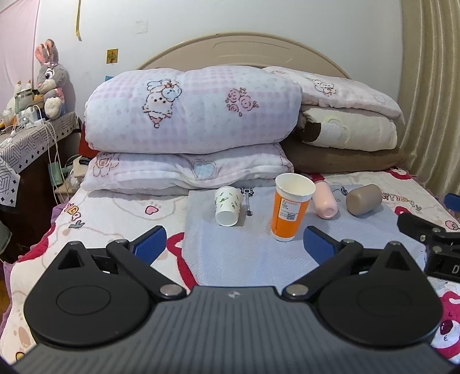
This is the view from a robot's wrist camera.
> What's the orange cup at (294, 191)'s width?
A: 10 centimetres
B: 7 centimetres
B
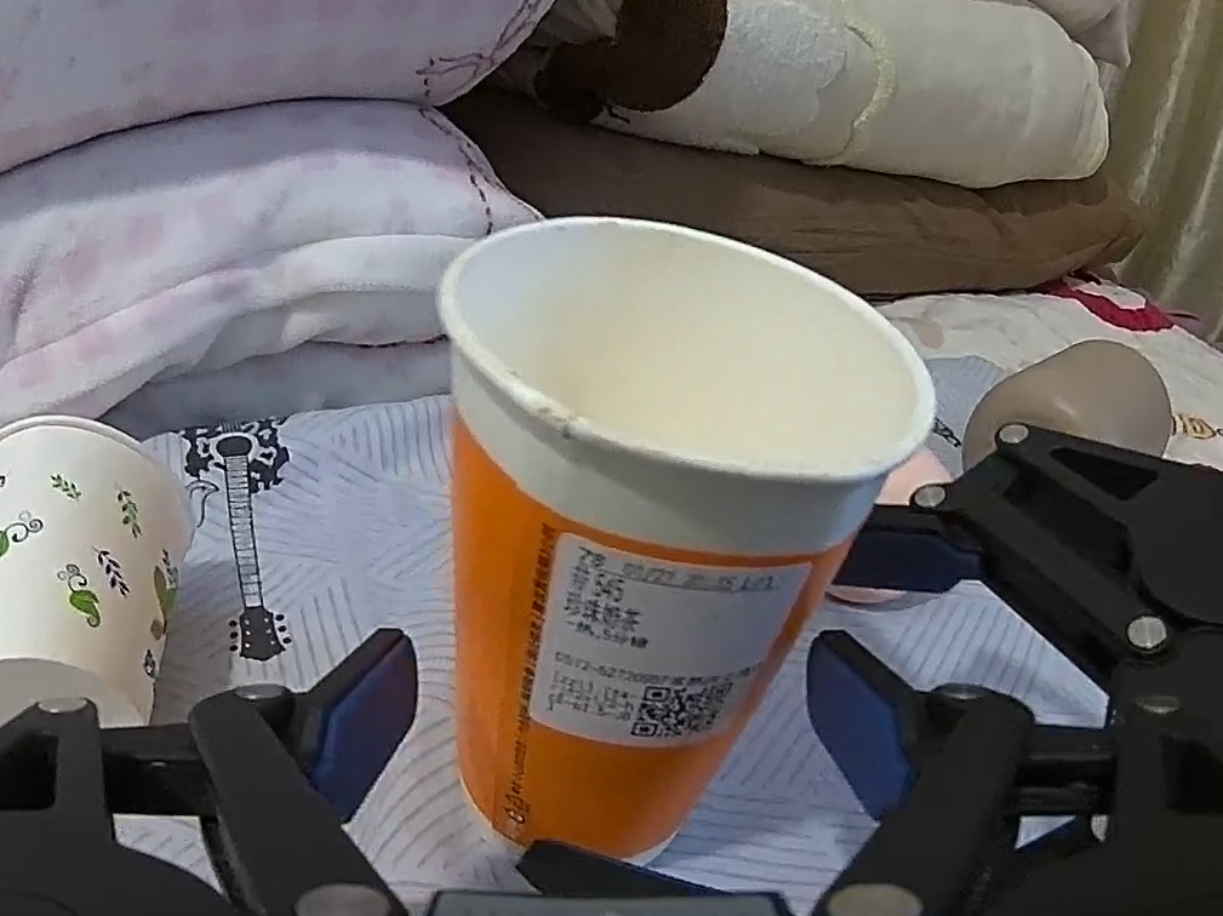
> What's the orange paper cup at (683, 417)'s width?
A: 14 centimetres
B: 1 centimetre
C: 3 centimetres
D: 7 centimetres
D
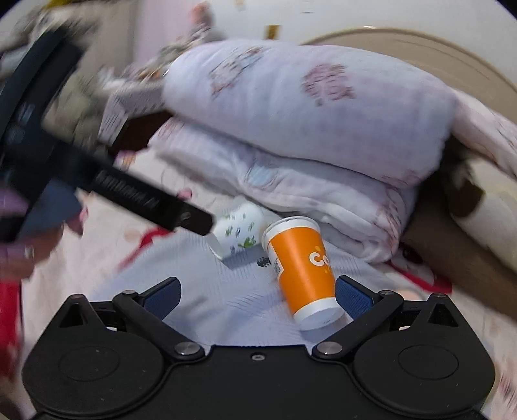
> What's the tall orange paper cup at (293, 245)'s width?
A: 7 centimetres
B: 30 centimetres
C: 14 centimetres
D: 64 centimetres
A
